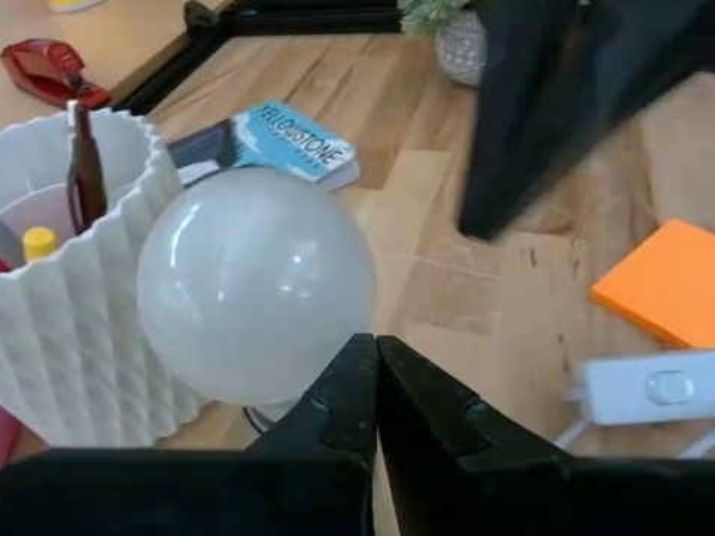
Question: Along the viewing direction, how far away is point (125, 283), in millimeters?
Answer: It's roughly 162 millimeters from the lens.

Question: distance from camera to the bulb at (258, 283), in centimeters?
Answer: I'd say 10.3 centimeters.

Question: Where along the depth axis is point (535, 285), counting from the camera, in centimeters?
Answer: 27.0 centimeters from the camera.

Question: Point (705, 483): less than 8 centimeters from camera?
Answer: yes

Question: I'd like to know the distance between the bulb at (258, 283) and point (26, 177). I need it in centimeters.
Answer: Close to 17.9 centimeters.

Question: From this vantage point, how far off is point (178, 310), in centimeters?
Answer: Looks like 10.3 centimeters.

